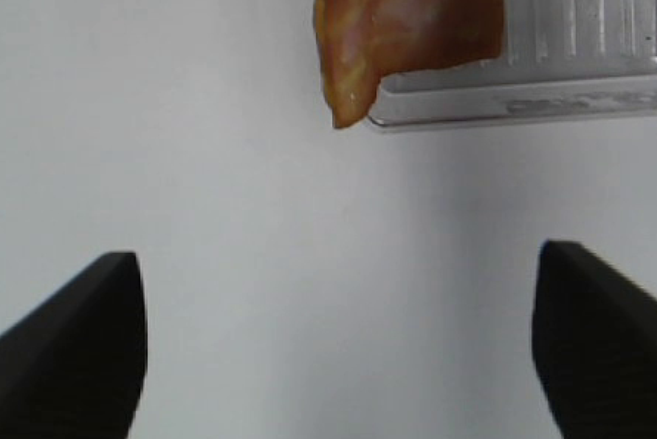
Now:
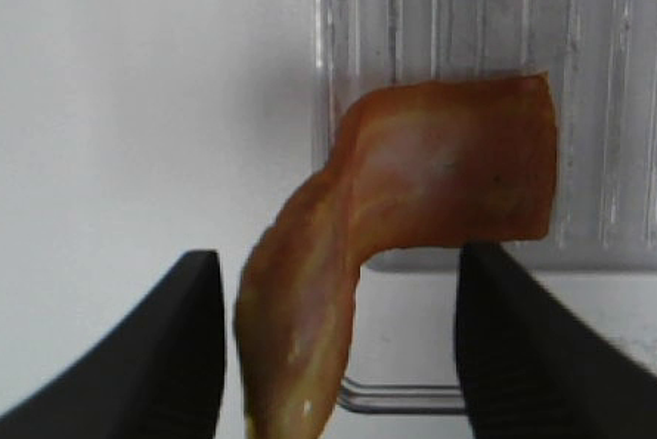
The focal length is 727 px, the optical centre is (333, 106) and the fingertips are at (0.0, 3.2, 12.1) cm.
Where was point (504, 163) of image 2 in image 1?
[468, 8]
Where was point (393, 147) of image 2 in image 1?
[397, 2]
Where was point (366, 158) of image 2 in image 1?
[380, 4]
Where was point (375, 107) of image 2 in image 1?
out of view
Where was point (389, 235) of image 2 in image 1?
[398, 62]
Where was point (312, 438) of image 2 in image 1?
[357, 117]
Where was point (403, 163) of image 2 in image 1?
[404, 14]
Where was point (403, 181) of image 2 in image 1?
[405, 26]
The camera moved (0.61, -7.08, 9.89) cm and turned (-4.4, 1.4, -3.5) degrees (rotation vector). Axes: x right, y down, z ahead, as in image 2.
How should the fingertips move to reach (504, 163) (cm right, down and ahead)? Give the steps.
Same point in image 1: (468, 8)
Lens distortion: small
With the camera's turn undone = (468, 8) rotated by (4.4, -1.4, 3.5) degrees = (459, -41)
Shift in y = -41 − 163 = -204 px
Pixels from centre = -41 − 106 = -147 px
Depth = (focal length × move down − pixels from centre × move ahead) / shift = (727 × (-7.08) − (-147) × 9.89) / (-204) = (-5147.16 − (-1453.83)) / (-204) = -3693.33 / (-204) = 18.1 cm
Right of the camera = (x − centre x) × depth / focal length = (504 − 333) × 18.1 / 727 = 4.3 cm
Down from the camera = (y − centre y) × depth / focal length = (163 − 106) × 18.1 / 727 = 1.4 cm
From the fingertips = (right, down, depth) − fingertips = (4.3, 1.4, 18.1) − (0.0, 3.2, 12.1) = (4.3, -1.8, 6.0) cm
Between the fingers? no
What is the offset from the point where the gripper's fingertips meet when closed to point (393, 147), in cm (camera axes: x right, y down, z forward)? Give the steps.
Same point in image 1: (397, 2)
Lens distortion: small
With the camera's turn undone = (397, 2) rotated by (4.4, -1.4, 3.5) degrees = (388, -52)
Shift in y = -52 − 147 = -199 px
Pixels from centre = -52 − 106 = -158 px
Depth = (focal length × move down − pixels from centre × move ahead) / shift = (727 × (-7.08) − (-158) × 9.89) / (-199) = (-5147.16 − (-1562.62)) / (-199) = -3584.54 / (-199) = 18.0 cm
Right of the camera = (x − centre x) × depth / focal length = (393 − 333) × 18.0 / 727 = 1.5 cm
Down from the camera = (y − centre y) × depth / focal length = (147 − 106) × 18.0 / 727 = 1.0 cm
From the fingertips = (right, down, depth) − fingertips = (1.5, 1.0, 18.0) − (0.0, 3.2, 12.1) = (1.5, -2.2, 5.9) cm
Between the fingers? no
